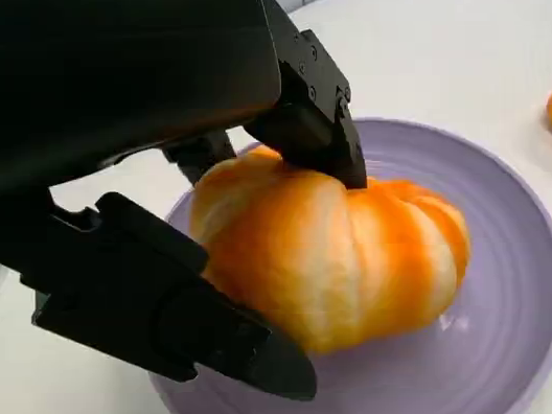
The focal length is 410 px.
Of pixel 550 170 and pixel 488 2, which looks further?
pixel 488 2

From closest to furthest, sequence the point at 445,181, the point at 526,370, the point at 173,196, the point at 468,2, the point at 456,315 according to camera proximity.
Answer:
the point at 526,370
the point at 456,315
the point at 445,181
the point at 173,196
the point at 468,2

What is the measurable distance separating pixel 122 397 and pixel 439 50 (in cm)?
31.6

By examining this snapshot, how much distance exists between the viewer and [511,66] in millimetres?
283

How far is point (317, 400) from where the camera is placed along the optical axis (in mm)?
172

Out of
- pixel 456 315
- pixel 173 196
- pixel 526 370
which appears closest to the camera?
pixel 526 370

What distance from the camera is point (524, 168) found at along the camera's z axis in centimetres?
22.7

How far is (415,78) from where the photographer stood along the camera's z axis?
0.301 meters

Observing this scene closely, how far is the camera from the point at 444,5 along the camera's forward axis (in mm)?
354

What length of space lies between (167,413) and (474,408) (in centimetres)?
13.3

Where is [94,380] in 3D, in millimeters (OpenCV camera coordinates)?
(-94, 90, 213)

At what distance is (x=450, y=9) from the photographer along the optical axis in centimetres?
34.6

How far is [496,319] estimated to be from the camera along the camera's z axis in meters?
0.172

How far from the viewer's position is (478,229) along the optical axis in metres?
0.199

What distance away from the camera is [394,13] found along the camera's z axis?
365 mm

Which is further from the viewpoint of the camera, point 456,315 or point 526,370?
point 456,315

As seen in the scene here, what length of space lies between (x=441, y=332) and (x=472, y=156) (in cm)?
9.3

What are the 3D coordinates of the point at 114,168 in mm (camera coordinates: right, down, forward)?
(-127, -30, 326)

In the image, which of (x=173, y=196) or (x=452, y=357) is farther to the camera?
(x=173, y=196)

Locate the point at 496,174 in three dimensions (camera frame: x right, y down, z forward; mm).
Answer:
(109, -16, 200)

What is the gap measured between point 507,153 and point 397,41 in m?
0.150

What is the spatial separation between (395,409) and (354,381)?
0.020 m

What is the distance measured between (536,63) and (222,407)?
295mm
